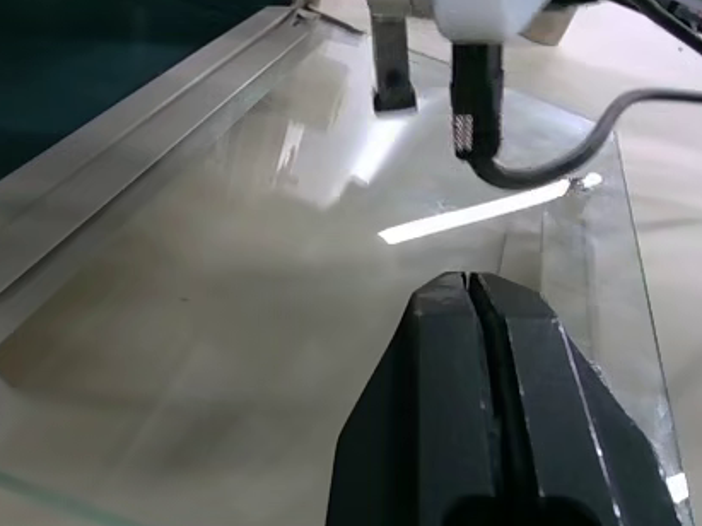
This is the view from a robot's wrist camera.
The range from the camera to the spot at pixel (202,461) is 16.0 cm.
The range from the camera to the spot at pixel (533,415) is 6.3 cm.
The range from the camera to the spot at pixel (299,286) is 21.1 cm.
